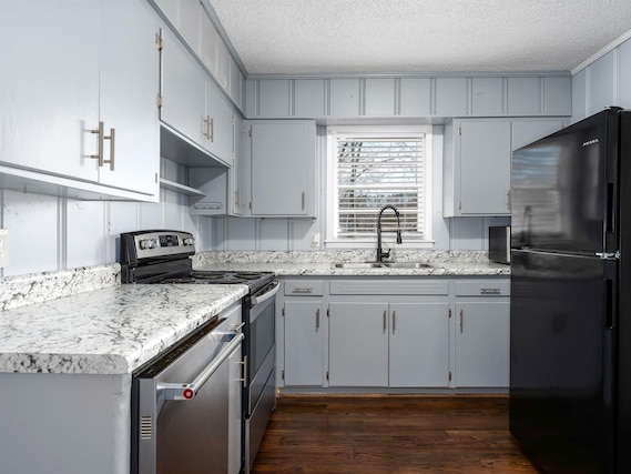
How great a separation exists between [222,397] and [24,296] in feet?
2.36

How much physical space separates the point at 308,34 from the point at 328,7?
1.10 ft

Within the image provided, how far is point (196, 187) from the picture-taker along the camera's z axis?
2956mm

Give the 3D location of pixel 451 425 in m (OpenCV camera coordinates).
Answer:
(0.83, 1.15, 2.45)

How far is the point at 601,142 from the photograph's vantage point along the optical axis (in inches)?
57.5

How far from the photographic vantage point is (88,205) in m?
1.76

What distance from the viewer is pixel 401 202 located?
3499mm

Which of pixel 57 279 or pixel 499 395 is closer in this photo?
pixel 57 279

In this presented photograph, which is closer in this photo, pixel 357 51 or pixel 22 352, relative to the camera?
pixel 22 352

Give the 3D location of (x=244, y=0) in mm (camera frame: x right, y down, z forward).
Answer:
(-391, -1305, 2266)

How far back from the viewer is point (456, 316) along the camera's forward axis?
2849mm

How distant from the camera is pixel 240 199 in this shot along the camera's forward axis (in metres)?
3.18

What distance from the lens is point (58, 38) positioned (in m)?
1.10

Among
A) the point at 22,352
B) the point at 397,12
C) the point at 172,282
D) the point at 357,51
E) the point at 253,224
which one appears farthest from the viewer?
the point at 253,224

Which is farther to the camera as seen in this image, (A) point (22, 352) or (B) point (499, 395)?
(B) point (499, 395)

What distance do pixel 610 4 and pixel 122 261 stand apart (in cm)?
294

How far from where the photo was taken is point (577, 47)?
9.01 feet

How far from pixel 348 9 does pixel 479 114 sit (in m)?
1.41

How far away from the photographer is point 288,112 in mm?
3231

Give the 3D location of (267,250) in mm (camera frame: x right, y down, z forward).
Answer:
(-405, 114, 3489)

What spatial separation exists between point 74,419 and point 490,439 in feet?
7.26

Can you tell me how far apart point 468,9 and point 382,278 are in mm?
1729

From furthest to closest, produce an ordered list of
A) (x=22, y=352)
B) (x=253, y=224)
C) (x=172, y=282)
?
(x=253, y=224) → (x=172, y=282) → (x=22, y=352)
